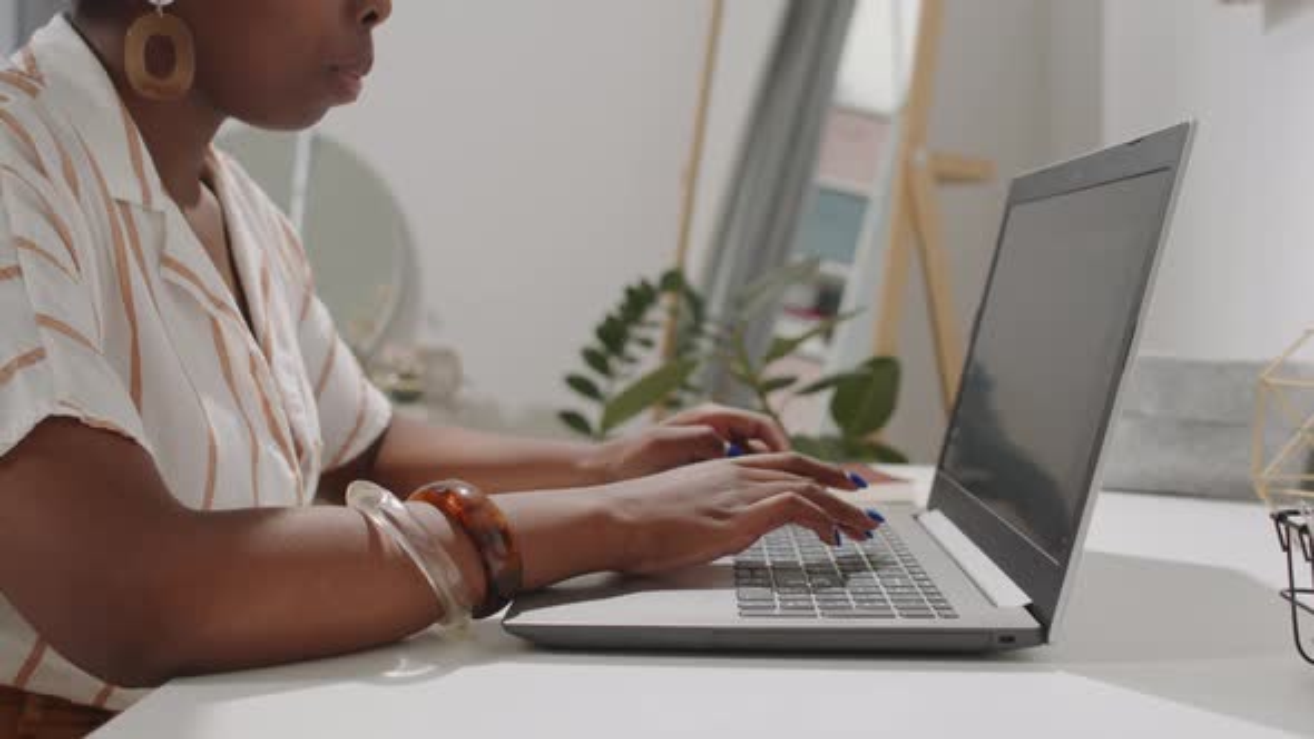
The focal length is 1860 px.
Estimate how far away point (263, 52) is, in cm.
96.2
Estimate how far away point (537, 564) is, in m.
0.870
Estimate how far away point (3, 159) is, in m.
0.838
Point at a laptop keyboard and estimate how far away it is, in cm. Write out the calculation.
Position in the image: (834, 579)
Edge pixels: (736, 573), (947, 599)
Size in pixels = √((947 − 736)² + (599 − 573)²) = 213 px
True size ≈ 10.4 cm
Distance from the camera = focal length × true size ÷ size in pixels = 1860 × 10.4 ÷ 213 = 90.8 cm
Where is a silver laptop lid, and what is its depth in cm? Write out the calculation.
Position in the image: (1054, 355)
Edge pixels: (996, 564), (1112, 150)
Size in pixels = √((1112 − 996)² + (564 − 150)²) = 430 px
True size ≈ 21.3 cm
Distance from the camera = focal length × true size ÷ size in pixels = 1860 × 21.3 ÷ 430 = 92.1 cm
